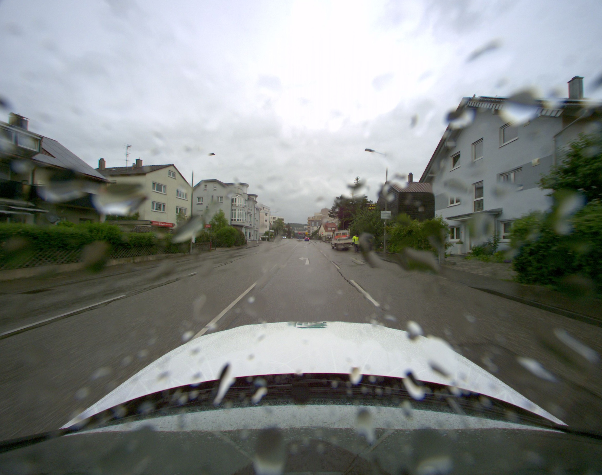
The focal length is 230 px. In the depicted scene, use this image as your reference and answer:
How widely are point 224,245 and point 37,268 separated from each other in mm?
23004

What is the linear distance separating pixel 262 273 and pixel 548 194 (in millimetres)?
10041

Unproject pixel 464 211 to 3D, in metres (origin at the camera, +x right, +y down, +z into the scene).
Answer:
(11.88, -1.78, 16.77)

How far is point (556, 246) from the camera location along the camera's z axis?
5.34 m

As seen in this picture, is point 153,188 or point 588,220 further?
point 153,188

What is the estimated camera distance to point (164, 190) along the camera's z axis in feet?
108

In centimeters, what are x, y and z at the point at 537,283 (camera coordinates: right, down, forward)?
(664, 132, 643)

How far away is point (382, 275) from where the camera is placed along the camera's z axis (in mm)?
8864

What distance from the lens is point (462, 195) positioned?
56.0ft

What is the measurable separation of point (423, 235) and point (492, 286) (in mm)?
6842

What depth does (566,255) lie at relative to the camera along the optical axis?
530cm

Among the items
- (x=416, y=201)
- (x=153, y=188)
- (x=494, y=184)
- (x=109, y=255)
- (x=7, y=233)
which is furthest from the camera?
(x=153, y=188)

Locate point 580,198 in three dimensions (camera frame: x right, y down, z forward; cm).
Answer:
(739, -100, 605)

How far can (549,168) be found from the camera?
20.6 feet

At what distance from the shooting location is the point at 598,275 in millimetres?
4839

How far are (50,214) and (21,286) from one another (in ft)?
48.7

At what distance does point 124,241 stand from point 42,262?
12.5 ft

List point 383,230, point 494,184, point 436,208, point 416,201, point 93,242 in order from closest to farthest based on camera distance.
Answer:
point 93,242 < point 494,184 < point 436,208 < point 383,230 < point 416,201

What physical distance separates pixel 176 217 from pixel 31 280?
29.2m

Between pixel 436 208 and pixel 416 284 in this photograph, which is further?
pixel 436 208

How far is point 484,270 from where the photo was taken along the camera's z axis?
942 centimetres

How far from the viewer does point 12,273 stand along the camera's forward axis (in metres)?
7.78

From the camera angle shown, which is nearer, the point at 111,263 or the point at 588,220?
the point at 588,220
